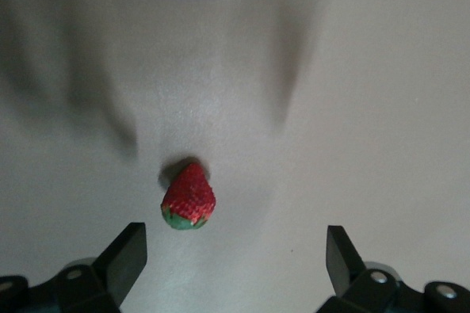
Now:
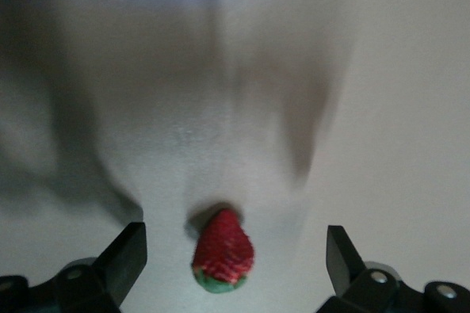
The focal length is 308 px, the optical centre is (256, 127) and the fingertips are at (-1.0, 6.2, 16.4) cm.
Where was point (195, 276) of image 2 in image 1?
[163, 215]
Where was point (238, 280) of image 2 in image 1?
[198, 219]
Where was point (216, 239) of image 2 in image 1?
[183, 184]
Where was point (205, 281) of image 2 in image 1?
[171, 217]
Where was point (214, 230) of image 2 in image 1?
[182, 178]
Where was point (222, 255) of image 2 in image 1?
[186, 197]
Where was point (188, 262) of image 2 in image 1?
[159, 205]
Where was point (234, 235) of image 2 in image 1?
[198, 183]
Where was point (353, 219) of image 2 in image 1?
[317, 195]
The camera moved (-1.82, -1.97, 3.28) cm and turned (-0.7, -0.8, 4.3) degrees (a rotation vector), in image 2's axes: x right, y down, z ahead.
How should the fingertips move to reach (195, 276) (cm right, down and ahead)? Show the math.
Same point in image 1: (163, 215)
Lens distortion: small
Corrected for the turn = (163, 215) rotated by (0.7, 0.8, -4.3) degrees = (175, 217)
Shift in y = 217 - 276 = -59 px
Pixels from centre = 217 - 127 = 90 px
Depth = (focal length · move down - pixels from centre · move ahead) / shift = (308 · (-1.97) - 90 · 3.28) / (-59) = (-606.76 - 295.2) / (-59) = -901.96 / (-59) = 15.3 cm
Right of the camera = (x - centre x) · depth / focal length = (195 - 256) · 15.3 / 308 = -3.0 cm
Down from the camera = (y - centre y) · depth / focal length = (276 - 127) · 15.3 / 308 = 7.4 cm
From the fingertips = (right, down, depth) - fingertips = (-3.0, 7.4, 15.3) - (-1.0, 6.2, 16.4) = (-2.0, 1.2, -1.1) cm
Would the fingertips close on that exact spot? maybe
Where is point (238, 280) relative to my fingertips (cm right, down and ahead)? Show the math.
Same point in image 1: (198, 219)
Lens distortion: small
Corrected for the turn = (198, 219) rotated by (0.7, 0.8, -4.3) degrees = (210, 219)
Shift in y = 219 - 280 = -61 px
Pixels from centre = 219 - 127 = 92 px
Depth = (focal length · move down - pixels from centre · move ahead) / shift = (308 · (-1.97) - 92 · 3.28) / (-61) = (-606.76 - 301.76) / (-61) = -908.52 / (-61) = 14.9 cm
Right of the camera = (x - centre x) · depth / focal length = (238 - 256) · 14.9 / 308 = -0.9 cm
Down from the camera = (y - centre y) · depth / focal length = (280 - 127) · 14.9 / 308 = 7.4 cm
From the fingertips = (right, down, depth) - fingertips = (-0.9, 7.4, 14.9) - (-1.0, 6.2, 16.4) = (0.1, 1.2, -1.5) cm
Would the fingertips close on that exact spot? maybe
